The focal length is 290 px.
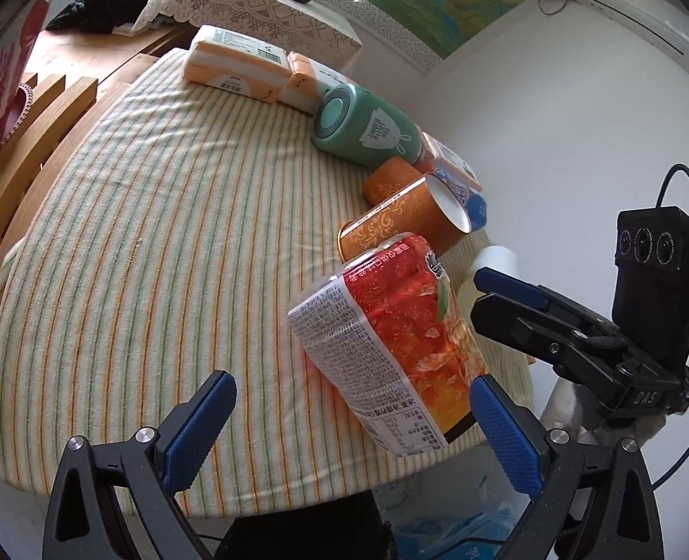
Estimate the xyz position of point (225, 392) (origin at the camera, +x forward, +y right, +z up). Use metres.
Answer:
(0.099, -0.046, -0.043)

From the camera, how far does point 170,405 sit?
10.9cm

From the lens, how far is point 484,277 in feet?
0.645

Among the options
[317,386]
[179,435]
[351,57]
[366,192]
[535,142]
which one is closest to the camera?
[179,435]

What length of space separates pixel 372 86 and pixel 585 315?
1.792 m

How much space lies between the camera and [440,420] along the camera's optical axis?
11.8cm

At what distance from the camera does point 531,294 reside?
179mm

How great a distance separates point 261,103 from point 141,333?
10.10 inches

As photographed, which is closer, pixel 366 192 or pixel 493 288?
pixel 493 288

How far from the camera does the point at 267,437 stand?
0.131 m

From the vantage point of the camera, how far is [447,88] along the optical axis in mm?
1360

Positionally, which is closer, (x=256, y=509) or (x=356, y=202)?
(x=256, y=509)

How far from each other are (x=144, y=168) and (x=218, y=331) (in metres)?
0.122

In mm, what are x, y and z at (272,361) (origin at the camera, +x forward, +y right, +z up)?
(154, -41, -45)

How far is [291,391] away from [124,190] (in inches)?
6.31

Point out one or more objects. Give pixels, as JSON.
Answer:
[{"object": "white cup", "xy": [493, 264]}]

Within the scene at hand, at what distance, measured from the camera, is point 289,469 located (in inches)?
5.04

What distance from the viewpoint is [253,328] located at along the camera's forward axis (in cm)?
15.6
